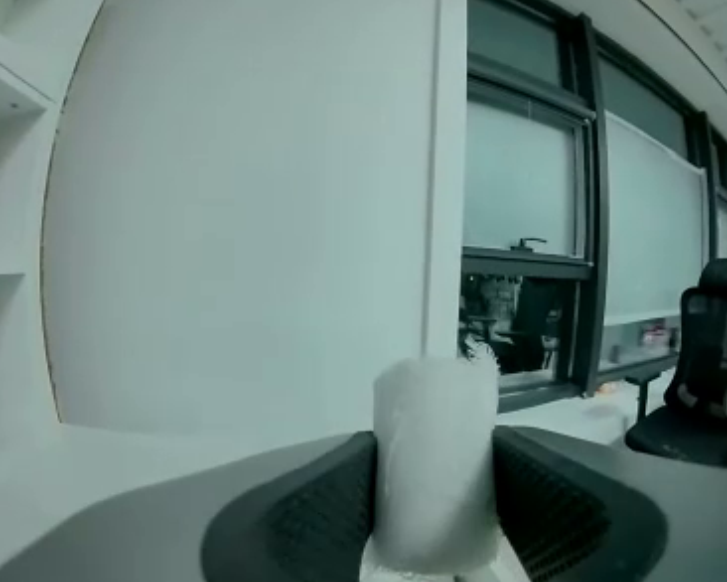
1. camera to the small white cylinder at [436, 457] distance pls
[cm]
approx. 8.3 cm
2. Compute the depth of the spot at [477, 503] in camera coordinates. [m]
approx. 0.078 m
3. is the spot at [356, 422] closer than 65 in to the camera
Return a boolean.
true
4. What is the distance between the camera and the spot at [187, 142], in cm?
approx. 62.4 cm
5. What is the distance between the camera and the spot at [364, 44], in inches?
approx. 26.3 in
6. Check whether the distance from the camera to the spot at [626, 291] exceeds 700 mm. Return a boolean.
true
